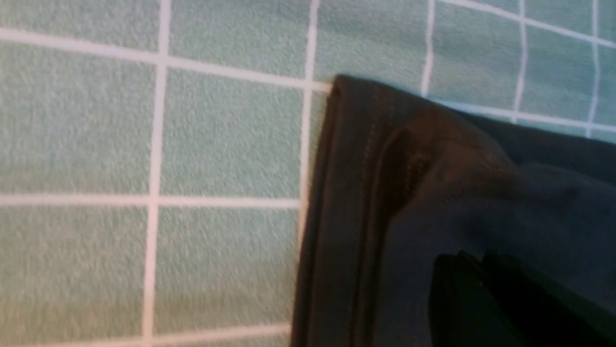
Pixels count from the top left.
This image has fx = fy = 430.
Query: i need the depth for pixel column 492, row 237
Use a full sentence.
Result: Looking through the camera, pixel column 492, row 237 is about 16.3 cm away.
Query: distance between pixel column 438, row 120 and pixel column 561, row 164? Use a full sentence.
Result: The actual distance between pixel column 438, row 120 and pixel column 561, row 164 is close to 7.0 cm.
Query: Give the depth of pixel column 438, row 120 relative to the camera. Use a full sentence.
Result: The camera is separated from pixel column 438, row 120 by 15.7 cm.
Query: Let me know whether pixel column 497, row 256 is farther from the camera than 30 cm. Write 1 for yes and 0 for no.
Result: 0
